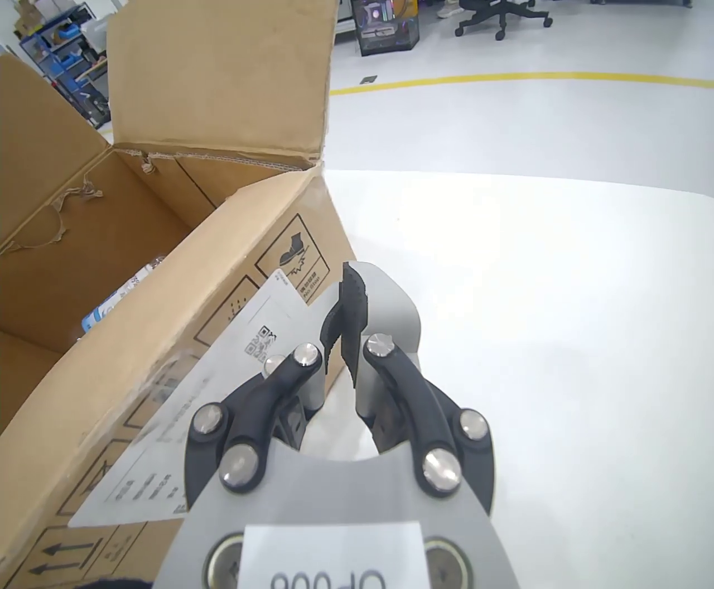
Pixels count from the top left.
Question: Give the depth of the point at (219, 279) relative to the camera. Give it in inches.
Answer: 4.3 inches

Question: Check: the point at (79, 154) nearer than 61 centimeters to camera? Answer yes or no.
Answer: yes

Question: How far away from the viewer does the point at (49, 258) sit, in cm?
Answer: 27.0 centimeters

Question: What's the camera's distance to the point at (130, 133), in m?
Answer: 0.233 meters

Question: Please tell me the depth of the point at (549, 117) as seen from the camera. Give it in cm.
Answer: 121.4 centimeters

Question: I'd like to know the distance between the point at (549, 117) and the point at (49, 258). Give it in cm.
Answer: 179.5 centimeters

